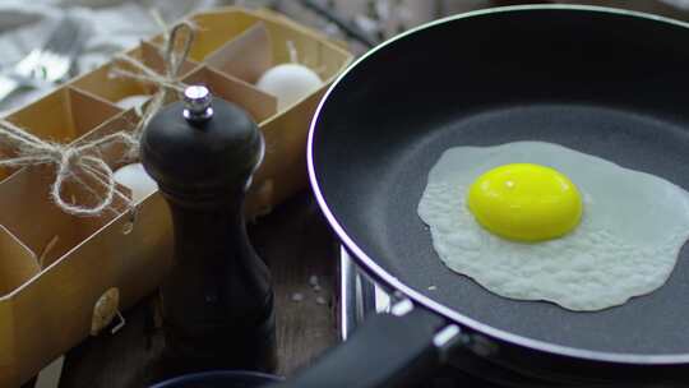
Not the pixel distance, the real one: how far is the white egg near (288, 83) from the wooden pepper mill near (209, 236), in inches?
Just about 7.7 inches.
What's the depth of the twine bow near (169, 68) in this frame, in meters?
Estimated at 0.789 meters.
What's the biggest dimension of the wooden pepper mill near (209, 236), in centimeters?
About 14.6 centimeters, I think.
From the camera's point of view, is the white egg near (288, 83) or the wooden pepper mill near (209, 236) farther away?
That's the white egg.
